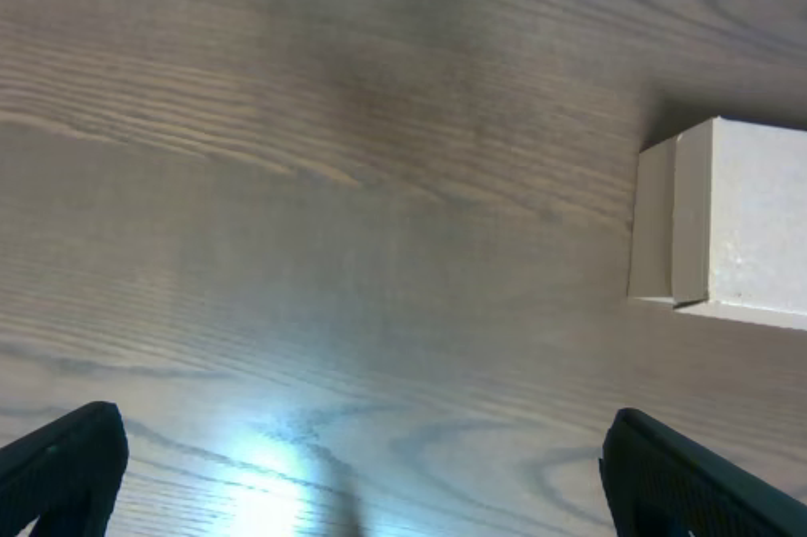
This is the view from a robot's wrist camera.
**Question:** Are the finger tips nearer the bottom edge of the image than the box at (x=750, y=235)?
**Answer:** Yes.

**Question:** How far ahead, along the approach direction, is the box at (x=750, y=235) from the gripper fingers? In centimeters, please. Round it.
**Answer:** ~26 centimeters.

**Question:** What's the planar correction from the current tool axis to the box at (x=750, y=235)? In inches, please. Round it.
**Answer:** Right 11 inches and down 3 inches.

